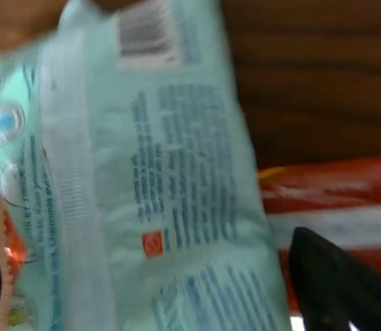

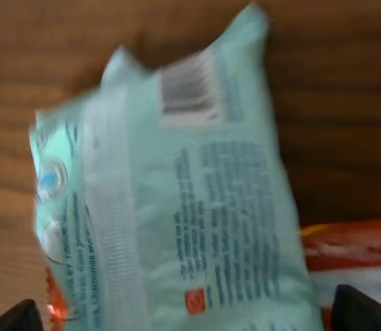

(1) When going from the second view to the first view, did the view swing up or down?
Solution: down
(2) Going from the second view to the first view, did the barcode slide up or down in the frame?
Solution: up
